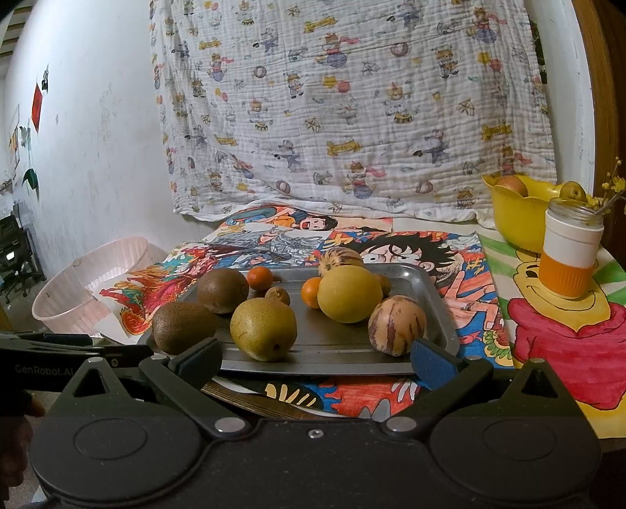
The actual distance between the surface at column 171, row 289 and the surface at column 266, row 288 is close to 15.5cm.
Straight-line distance, the surface at column 505, row 343 to the surface at column 127, row 257: 128.4cm.
In this photo, of the surface at column 171, row 289 and the surface at column 505, row 343, the one closer to the camera is the surface at column 505, row 343.
The camera is separated from the surface at column 543, row 305 by 26.1cm.
The depth of the surface at column 105, row 450 is 3.8cm.
